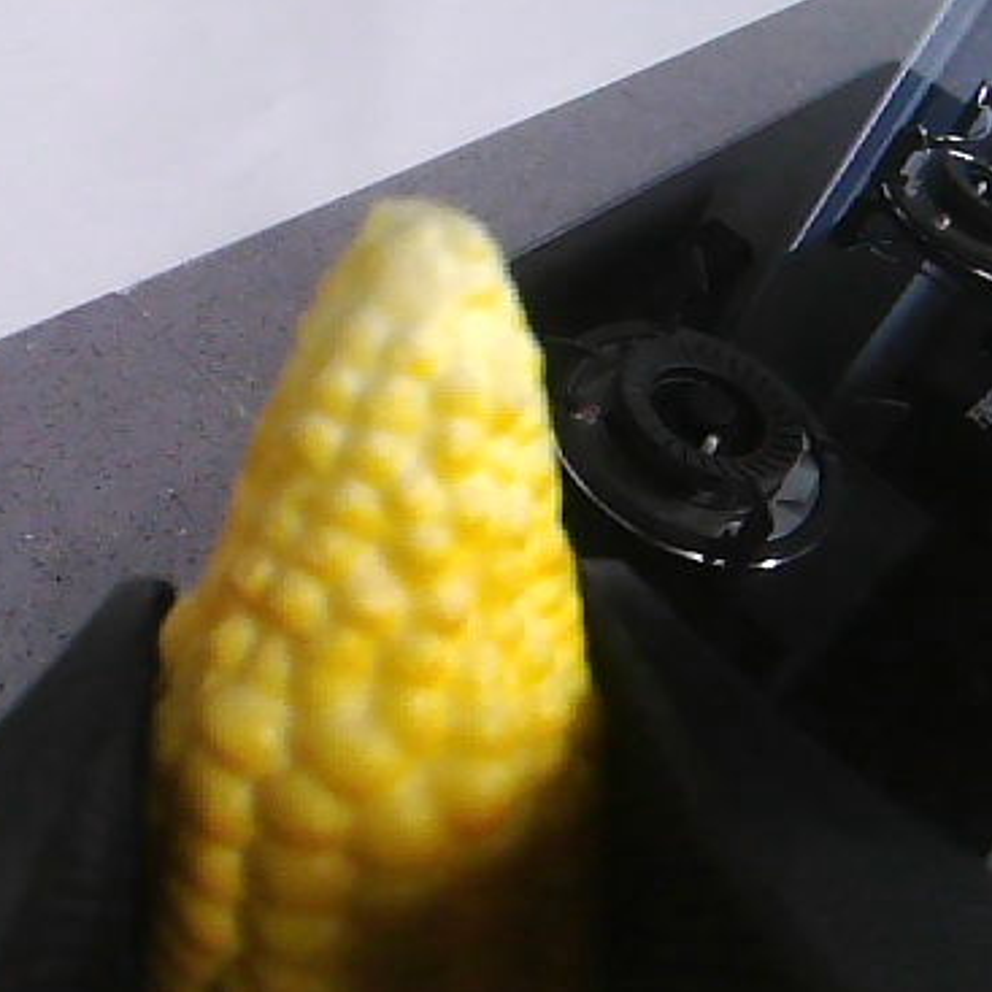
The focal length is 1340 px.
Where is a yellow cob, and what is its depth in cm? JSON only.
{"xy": [374, 720], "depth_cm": 9.2}
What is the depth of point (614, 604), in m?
0.106
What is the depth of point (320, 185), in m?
0.851
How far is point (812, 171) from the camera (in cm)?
103.5
